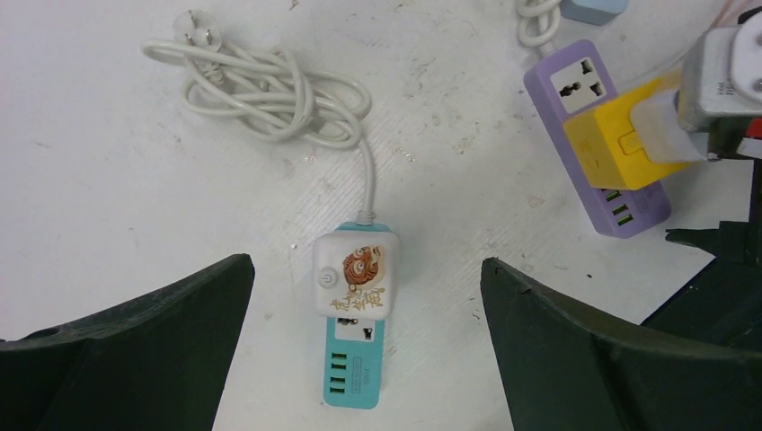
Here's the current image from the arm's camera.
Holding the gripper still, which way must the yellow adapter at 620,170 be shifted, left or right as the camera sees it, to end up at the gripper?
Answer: Left.
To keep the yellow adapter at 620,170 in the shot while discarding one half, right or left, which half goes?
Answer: Left.
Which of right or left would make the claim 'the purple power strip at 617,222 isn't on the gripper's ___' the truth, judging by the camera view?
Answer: Left.
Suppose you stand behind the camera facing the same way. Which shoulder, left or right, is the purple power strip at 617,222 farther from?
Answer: Left.
